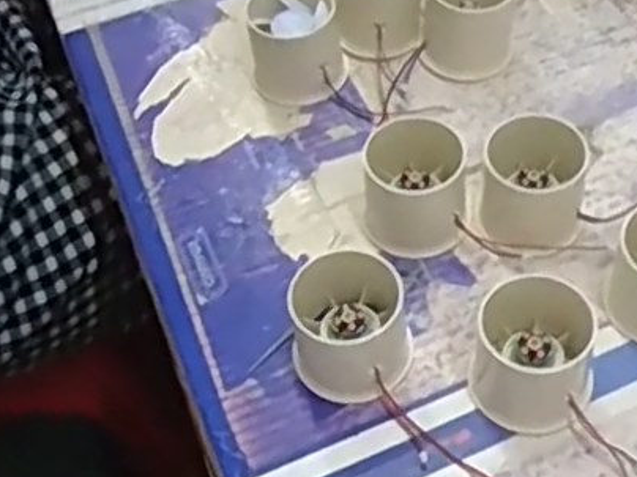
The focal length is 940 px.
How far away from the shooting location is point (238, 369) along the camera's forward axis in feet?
1.491

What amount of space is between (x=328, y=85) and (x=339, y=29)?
1.36 inches

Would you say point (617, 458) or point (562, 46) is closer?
point (617, 458)

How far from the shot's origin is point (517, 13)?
1.931ft

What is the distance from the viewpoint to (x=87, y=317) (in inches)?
28.99

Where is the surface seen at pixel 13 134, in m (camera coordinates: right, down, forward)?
(-0.212, -0.072, 0.683)

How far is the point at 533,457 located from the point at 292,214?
0.182m

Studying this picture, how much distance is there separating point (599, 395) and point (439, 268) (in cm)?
10.4

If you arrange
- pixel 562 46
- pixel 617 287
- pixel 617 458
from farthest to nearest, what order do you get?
pixel 562 46, pixel 617 287, pixel 617 458

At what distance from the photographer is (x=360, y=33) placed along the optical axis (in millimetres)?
560

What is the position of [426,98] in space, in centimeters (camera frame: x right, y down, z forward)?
(6.3, -8.2, 54.9)

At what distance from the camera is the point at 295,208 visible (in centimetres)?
51.0

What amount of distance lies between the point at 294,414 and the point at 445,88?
221mm

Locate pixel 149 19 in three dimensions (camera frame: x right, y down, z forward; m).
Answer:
(-0.107, -0.139, 0.615)

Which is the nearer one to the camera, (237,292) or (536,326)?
(536,326)

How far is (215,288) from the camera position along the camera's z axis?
1.596 ft

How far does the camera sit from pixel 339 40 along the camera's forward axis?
0.557m

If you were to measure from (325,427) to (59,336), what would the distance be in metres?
0.359

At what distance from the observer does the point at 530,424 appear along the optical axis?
0.420 m

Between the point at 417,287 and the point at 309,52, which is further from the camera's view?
the point at 309,52

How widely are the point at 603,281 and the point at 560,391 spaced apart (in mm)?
74

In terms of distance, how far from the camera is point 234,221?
1.683ft

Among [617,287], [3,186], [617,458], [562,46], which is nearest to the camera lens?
[617,458]
